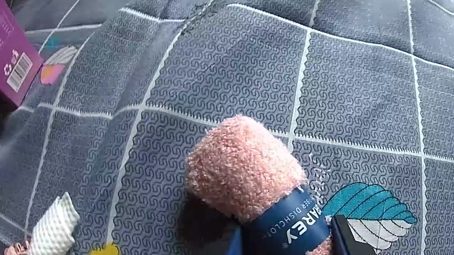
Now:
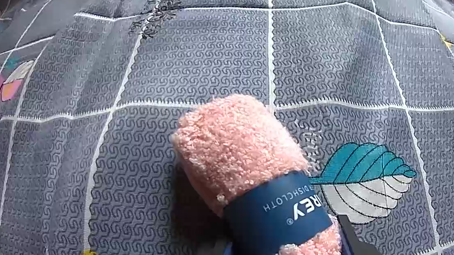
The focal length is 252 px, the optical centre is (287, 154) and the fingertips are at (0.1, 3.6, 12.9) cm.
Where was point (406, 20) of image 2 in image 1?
[445, 61]
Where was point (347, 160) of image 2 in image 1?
[352, 198]
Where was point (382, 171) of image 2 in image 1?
[381, 215]
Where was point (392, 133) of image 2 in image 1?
[401, 180]
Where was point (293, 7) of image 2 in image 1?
[331, 33]
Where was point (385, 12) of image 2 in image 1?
[424, 51]
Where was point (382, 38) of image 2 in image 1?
[415, 79]
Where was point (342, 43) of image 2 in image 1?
[366, 89]
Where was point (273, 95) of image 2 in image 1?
[294, 123]
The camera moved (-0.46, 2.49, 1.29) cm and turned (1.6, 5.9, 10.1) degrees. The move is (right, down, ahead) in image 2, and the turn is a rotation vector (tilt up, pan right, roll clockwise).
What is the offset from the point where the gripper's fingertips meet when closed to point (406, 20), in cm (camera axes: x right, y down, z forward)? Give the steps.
Same point in image 1: (445, 61)
Lens distortion: too large to triangulate
Depth by eye ≈ 22.5 cm
Right of the camera ≈ 13.1 cm
Down from the camera ≈ -14.7 cm
Offset = (right, down, depth) − fingertips = (13.1, -14.7, 22.5) − (0.1, 3.6, 12.9) = (13.0, -18.3, 9.6) cm
Would closing now pinch that exact spot? no
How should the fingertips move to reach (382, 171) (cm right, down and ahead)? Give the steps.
Same point in image 1: (381, 215)
Lens distortion: too large to triangulate
Depth by eye ≈ 15.2 cm
Right of the camera ≈ 6.0 cm
Down from the camera ≈ 1.1 cm
Offset = (right, down, depth) − fingertips = (6.0, 1.1, 15.2) − (0.1, 3.6, 12.9) = (5.9, -2.5, 2.3) cm
Would closing now pinch that exact spot? no
